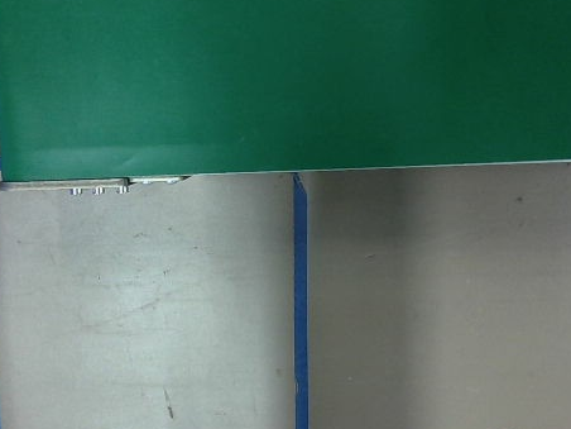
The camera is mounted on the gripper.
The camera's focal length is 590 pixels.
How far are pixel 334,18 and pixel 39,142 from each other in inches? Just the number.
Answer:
7.4
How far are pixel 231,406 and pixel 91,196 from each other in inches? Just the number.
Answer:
7.6
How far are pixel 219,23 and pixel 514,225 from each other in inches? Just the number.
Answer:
10.1
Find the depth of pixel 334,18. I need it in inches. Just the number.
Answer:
13.6
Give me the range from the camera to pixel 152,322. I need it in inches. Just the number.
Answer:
17.3
